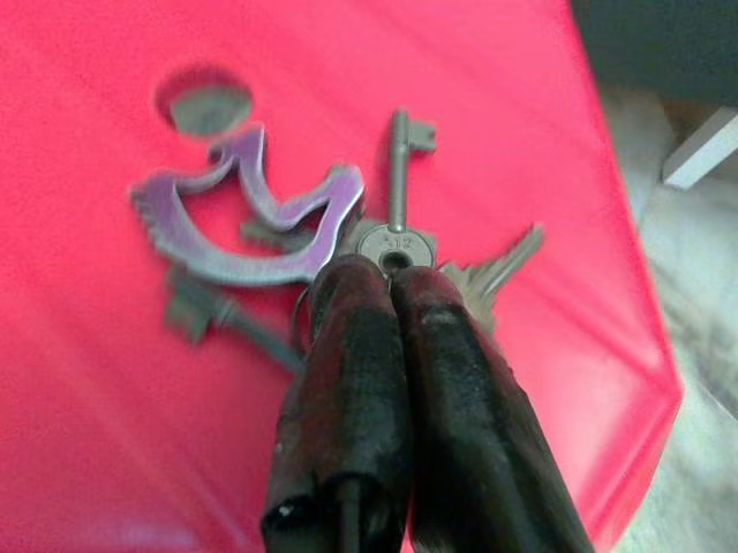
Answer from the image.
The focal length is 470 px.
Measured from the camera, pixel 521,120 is 14.3 centimetres away.
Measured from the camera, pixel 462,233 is 12.6 centimetres away.
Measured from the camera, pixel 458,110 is 14.2 centimetres away.
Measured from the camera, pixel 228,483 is 9.7 centimetres away.
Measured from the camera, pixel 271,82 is 14.2 centimetres away.
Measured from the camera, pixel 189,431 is 10.1 centimetres away.
